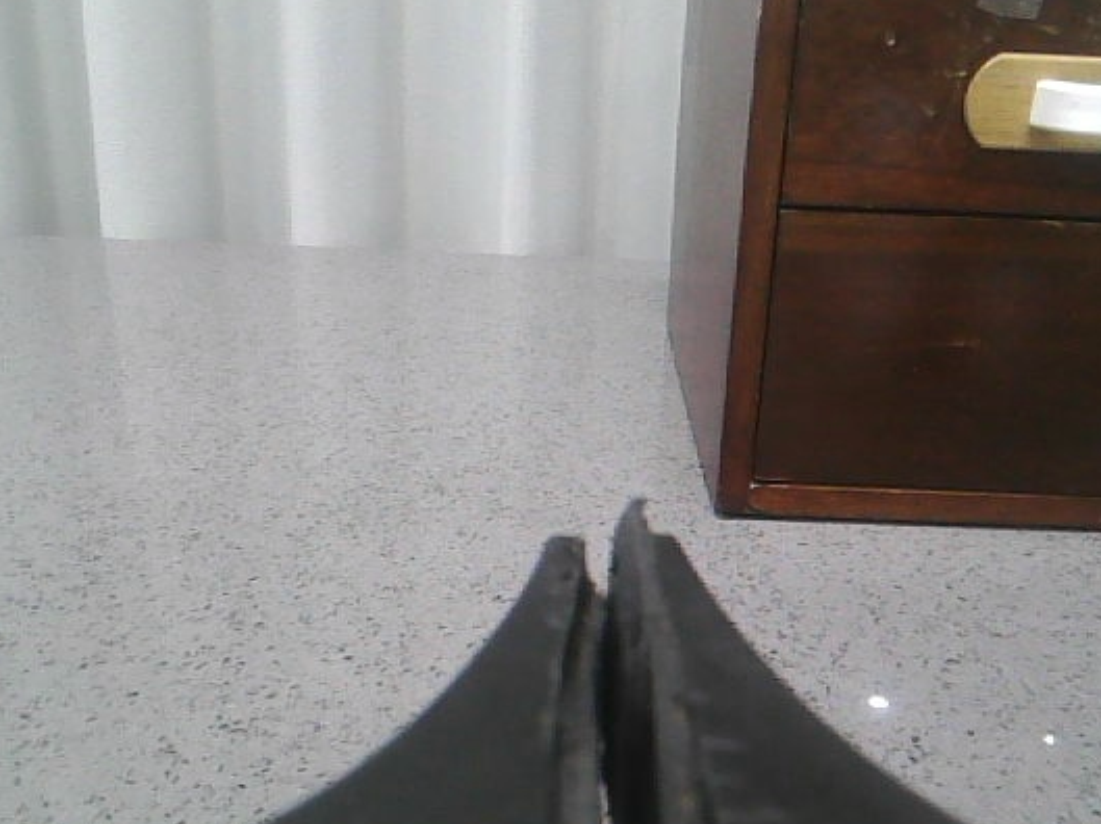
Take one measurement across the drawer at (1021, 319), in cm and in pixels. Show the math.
Physical size ≈ 9.9 cm
Edge pixels: (1016, 492), (1025, 219)
Size in pixels = √((1025 - 1016)² + (492 - 219)²) = 273 px
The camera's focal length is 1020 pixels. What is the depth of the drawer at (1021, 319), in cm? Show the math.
Distance = focal length · physical size / size in pixels = 1020 · 9.9 / 273 = 37.0 cm
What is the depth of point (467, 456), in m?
0.422
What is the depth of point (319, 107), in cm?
74.6
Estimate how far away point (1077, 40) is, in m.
0.322
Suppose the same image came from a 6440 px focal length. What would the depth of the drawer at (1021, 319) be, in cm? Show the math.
Distance = focal length · physical size / size in pixels = 6440 · 9.9 / 273 = 233.5 cm
